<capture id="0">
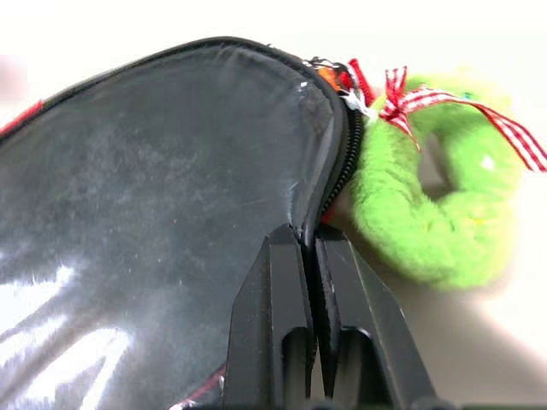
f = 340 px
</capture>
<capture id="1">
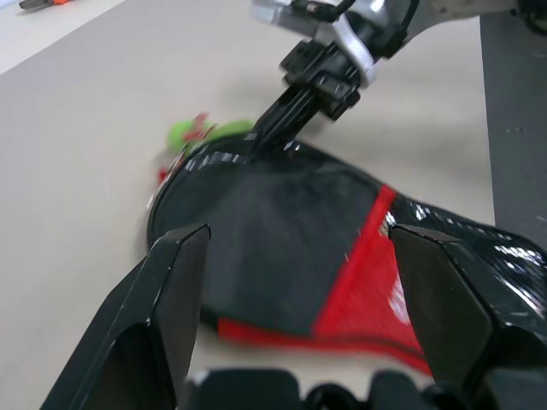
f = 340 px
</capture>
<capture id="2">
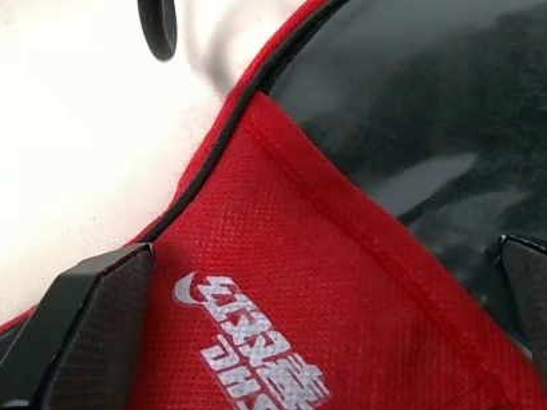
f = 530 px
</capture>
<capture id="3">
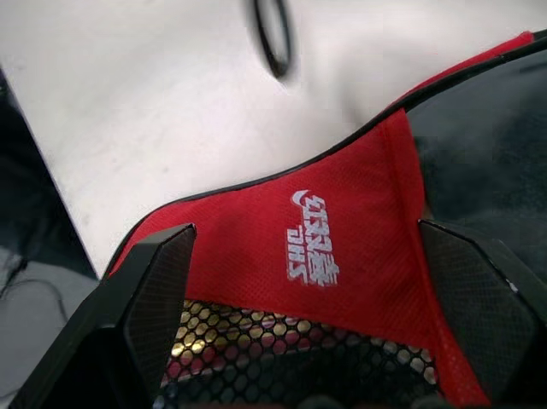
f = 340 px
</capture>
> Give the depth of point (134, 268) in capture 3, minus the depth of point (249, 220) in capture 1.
-178 mm
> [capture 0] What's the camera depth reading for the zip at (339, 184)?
103 mm
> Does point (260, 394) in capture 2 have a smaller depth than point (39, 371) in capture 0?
Yes
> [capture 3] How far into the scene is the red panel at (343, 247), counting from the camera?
113 mm
